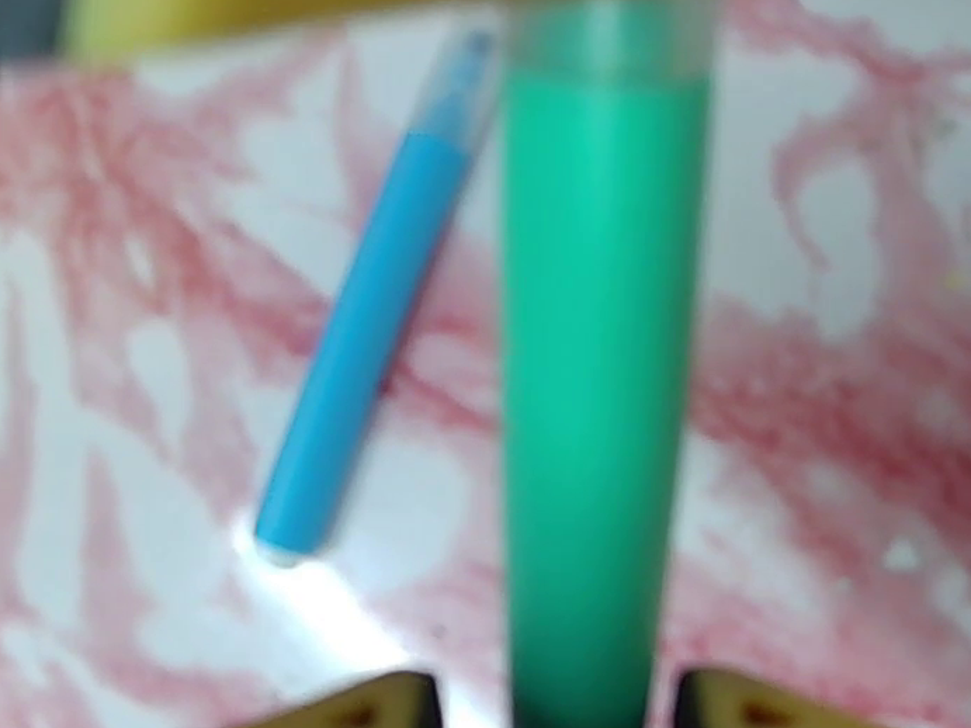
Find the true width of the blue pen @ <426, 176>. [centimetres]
The blue pen @ <426, 176>: about 1.5 centimetres.
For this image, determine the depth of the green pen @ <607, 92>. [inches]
Approximately 2.5 inches.
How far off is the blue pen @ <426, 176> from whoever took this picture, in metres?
About 0.190 metres from the camera.
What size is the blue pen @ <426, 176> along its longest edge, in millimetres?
Roughly 122 millimetres at its longest.
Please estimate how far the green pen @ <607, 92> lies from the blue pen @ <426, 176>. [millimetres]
It's about 131 millimetres.
